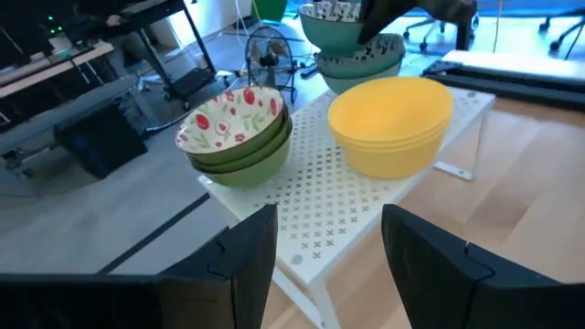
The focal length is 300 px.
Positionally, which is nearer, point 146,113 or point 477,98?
point 477,98

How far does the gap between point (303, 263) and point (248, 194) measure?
0.121m

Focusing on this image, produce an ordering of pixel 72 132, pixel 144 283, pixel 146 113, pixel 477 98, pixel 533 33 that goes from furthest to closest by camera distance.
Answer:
pixel 146 113 > pixel 72 132 > pixel 533 33 > pixel 477 98 > pixel 144 283

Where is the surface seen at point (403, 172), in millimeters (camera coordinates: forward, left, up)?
(294, -108, -5)

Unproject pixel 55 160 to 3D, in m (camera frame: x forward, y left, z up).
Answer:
(2.892, 2.371, 0.071)

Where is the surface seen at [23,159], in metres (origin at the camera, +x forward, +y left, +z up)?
(2.553, 2.371, 0.070)

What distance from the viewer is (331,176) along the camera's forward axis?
0.332m

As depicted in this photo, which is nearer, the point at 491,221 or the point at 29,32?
the point at 491,221

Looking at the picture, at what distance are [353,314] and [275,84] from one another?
2.715 meters

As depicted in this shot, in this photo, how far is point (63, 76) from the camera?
7.904ft

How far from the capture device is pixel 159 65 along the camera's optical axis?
3.018 m

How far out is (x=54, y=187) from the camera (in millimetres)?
2467

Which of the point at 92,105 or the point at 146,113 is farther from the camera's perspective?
the point at 146,113

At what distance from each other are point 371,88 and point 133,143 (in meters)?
2.725

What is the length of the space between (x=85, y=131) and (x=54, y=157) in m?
1.022

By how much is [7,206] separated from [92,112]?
1.067 m

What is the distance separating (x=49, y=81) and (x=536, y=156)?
10.205 ft

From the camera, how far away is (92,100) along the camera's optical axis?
98.04 inches

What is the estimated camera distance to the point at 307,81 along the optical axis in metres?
2.672

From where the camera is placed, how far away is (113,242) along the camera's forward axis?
176.3 centimetres

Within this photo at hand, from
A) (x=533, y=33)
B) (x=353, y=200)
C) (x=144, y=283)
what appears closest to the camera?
(x=144, y=283)

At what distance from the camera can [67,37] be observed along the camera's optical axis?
247.1cm

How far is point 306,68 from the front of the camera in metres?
2.910
